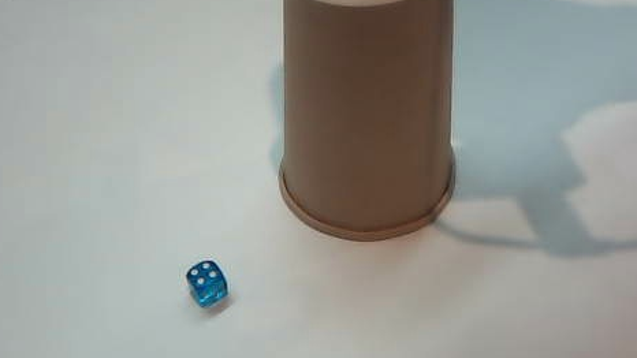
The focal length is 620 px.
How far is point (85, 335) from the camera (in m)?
0.223
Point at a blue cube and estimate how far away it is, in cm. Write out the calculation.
Pixel: (208, 283)
Endpoints: (196, 264), (218, 303)
Apparent span = √((218 - 196)² + (303 - 264)²) = 45 px
Actual span ≈ 1.6 cm
Distance = focal length · actual span / apparent span = 620 · 1.6 / 45 = 22.0 cm
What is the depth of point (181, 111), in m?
0.303
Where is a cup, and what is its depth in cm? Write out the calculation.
Pixel: (368, 114)
Endpoints: (283, 81), (453, 81)
Apparent span = 453 - 283 = 170 px
Actual span ≈ 5.8 cm
Distance = focal length · actual span / apparent span = 620 · 5.8 / 170 = 21.2 cm
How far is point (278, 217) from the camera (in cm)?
25.1
